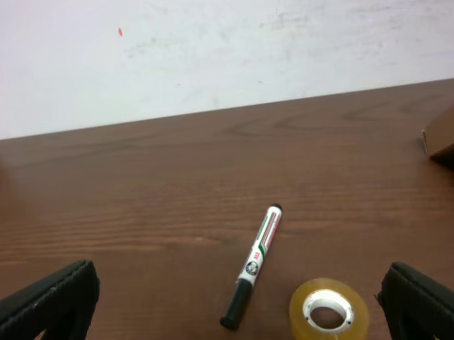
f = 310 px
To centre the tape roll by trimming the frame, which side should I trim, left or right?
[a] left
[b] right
[a] left
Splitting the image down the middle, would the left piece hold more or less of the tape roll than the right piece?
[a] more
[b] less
[b] less
